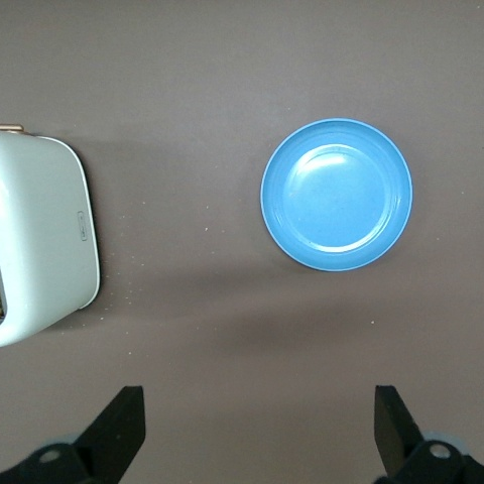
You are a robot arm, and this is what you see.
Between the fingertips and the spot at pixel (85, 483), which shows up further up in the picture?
the fingertips
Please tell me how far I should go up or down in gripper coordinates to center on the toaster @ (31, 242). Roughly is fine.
46 millimetres up
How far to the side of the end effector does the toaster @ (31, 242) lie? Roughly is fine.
246 millimetres to the left
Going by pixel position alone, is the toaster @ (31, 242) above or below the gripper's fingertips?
above
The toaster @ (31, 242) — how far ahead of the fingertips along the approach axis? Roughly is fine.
231 millimetres
